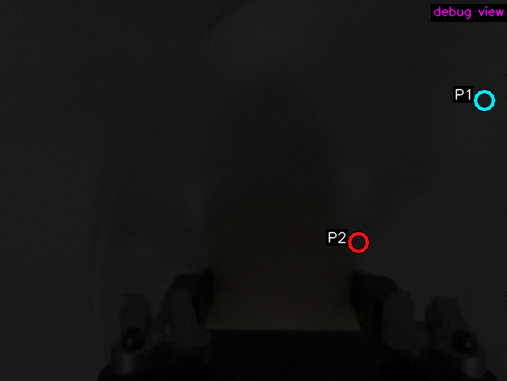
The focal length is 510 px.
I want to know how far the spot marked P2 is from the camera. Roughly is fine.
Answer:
0.25 metres
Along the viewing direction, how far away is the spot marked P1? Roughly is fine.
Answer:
0.25 metres
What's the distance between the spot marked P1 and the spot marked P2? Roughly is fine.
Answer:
0.10 metres
